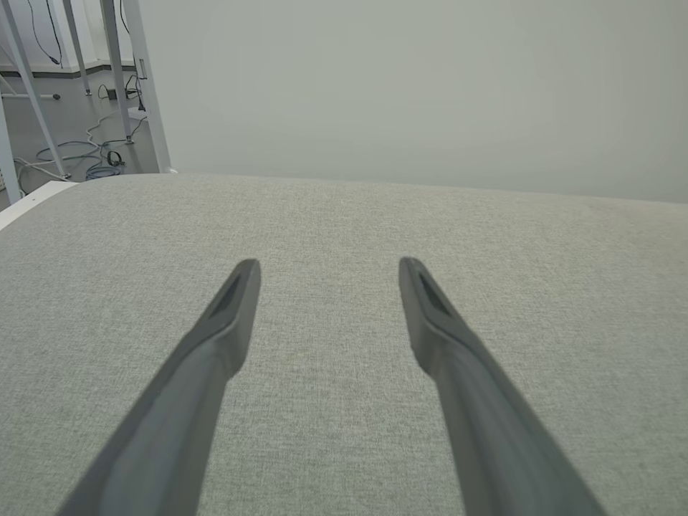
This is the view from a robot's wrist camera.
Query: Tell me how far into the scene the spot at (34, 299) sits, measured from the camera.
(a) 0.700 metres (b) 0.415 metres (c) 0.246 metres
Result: (c)
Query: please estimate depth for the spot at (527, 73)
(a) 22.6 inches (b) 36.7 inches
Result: (a)
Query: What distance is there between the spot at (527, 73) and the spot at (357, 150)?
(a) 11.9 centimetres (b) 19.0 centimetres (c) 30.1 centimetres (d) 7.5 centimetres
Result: (c)
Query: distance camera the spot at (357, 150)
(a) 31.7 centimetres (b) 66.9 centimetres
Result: (b)
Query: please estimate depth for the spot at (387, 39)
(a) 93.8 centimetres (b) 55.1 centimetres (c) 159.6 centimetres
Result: (b)
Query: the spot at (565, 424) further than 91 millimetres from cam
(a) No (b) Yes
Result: (b)
